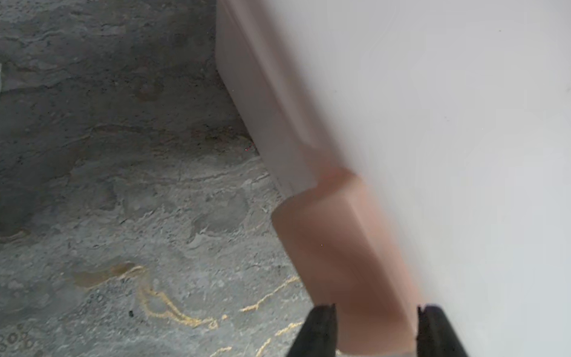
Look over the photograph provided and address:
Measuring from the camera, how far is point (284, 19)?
0.11 metres

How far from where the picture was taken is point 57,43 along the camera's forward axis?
239 millimetres

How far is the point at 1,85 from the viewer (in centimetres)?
23.3

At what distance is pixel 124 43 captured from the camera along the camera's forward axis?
0.799 ft

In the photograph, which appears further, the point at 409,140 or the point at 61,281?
the point at 61,281

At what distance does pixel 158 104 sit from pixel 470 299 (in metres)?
0.19

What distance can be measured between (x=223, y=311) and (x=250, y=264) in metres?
0.03

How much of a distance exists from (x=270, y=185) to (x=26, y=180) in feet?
0.39

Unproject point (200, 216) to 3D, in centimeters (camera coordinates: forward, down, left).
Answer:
(25.1, 1.8, 4.4)

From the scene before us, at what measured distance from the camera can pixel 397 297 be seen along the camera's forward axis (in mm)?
113

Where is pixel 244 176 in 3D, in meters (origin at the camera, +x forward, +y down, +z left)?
(0.255, -0.003, 0.022)

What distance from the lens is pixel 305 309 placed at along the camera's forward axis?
0.860 feet

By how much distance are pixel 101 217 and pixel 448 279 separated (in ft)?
0.62

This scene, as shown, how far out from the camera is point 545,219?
119 mm

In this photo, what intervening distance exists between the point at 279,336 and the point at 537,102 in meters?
0.20

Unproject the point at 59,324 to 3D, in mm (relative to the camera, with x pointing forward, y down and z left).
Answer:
(241, 63, 104)

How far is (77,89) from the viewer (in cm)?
24.0

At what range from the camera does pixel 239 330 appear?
0.841 feet

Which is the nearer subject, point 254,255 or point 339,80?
point 339,80

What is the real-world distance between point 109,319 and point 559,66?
239mm

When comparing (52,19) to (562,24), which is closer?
(562,24)
